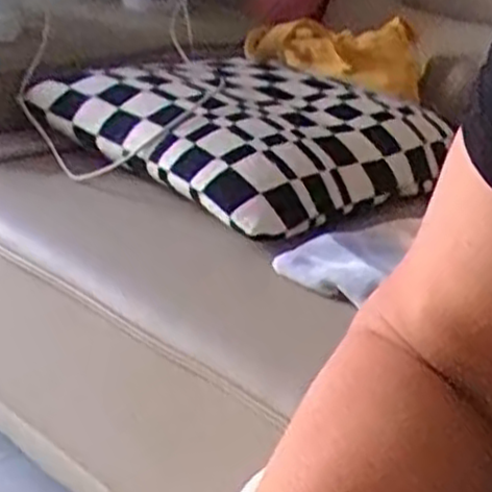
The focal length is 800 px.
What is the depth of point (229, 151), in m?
0.894
